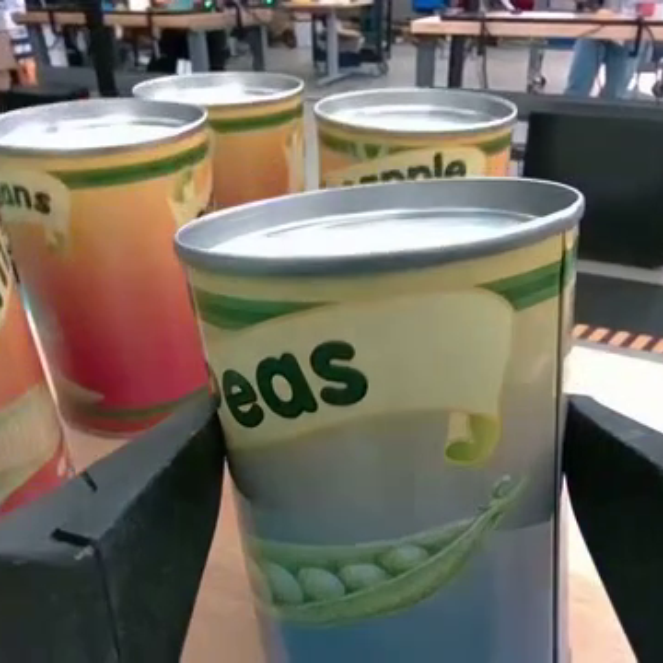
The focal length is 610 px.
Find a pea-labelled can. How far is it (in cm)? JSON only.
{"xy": [383, 424], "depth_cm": 8.4}
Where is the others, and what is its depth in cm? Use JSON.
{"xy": [107, 260], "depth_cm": 18.3}
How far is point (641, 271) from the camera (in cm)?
249.4
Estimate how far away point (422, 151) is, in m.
0.188
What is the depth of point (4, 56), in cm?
345.3
